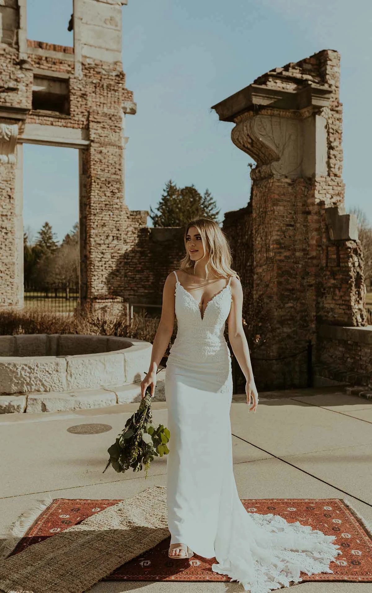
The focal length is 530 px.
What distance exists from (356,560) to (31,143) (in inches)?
658

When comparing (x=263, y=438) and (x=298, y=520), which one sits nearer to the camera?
(x=298, y=520)

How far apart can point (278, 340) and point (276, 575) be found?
6.97 meters

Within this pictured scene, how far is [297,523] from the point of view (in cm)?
336

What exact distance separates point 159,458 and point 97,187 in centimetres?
1436

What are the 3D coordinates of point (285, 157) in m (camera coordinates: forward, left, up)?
(9.76, -1.83, 2.55)

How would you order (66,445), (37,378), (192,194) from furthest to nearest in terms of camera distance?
(192,194) > (37,378) > (66,445)

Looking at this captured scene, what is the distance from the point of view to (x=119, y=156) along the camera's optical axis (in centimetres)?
1836

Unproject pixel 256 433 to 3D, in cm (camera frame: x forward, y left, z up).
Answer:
(577, -76, -149)

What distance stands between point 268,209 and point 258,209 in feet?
1.14

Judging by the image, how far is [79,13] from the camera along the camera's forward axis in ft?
59.1

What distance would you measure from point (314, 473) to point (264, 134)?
6820mm

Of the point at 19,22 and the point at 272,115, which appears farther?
the point at 19,22

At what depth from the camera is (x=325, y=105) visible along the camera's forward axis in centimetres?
952

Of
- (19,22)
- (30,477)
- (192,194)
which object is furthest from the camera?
(192,194)

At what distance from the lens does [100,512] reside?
3.56m

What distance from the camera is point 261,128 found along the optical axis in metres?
9.64

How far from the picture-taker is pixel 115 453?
306cm

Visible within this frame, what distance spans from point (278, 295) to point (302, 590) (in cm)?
717

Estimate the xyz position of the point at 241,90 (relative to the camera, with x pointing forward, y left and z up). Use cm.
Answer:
(940, -99, 363)

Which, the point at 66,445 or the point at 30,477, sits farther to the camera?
the point at 66,445

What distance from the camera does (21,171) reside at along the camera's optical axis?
17.0 metres

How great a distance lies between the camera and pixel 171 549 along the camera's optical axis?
2.86 meters
